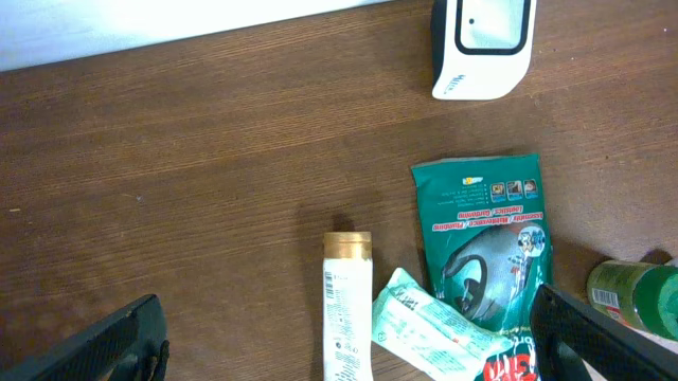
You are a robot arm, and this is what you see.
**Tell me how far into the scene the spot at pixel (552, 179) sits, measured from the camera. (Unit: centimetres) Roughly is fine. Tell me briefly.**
In camera coordinates, the spot at pixel (552, 179) has a depth of 40 cm.

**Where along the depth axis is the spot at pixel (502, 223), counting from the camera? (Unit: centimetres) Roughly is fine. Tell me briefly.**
From where the picture was taken, the spot at pixel (502, 223) is about 36 cm away.

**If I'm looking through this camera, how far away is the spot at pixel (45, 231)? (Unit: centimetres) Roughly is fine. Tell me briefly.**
From the lens, the spot at pixel (45, 231) is about 36 cm away.

